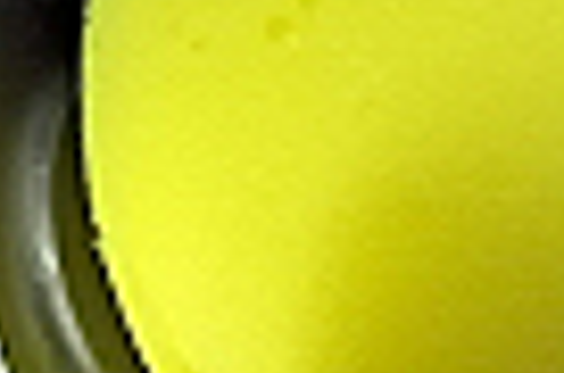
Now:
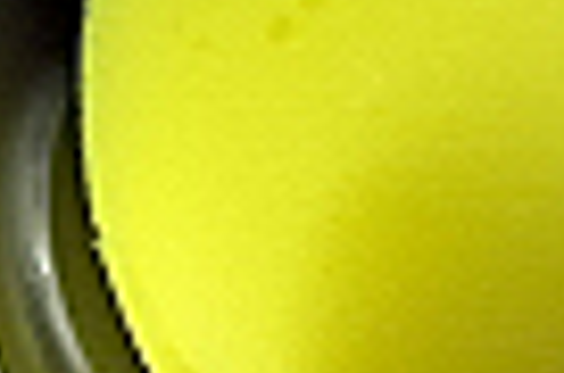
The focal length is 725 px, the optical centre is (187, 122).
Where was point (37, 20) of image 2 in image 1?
[38, 24]
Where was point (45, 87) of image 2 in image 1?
[48, 91]
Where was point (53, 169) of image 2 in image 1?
[55, 170]
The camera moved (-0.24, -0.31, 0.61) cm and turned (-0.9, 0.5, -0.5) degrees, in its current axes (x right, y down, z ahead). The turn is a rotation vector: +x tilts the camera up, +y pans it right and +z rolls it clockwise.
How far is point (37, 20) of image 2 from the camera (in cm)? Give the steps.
In image 1: (38, 24)
Lens distortion: small
Without the rotation = (38, 24) rotated by (0.9, -0.5, 0.5) degrees = (32, 11)
Shift in y = 11 − 20 = -9 px, too small to triangulate
Depth ≈ 16.5 cm
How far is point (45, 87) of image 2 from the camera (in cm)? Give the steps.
In image 1: (48, 91)
Lens distortion: small
Without the rotation = (48, 91) rotated by (0.9, -0.5, 0.5) degrees = (42, 78)
Shift in y = 78 − 87 = -9 px, too small to triangulate
Depth ≈ 15.7 cm
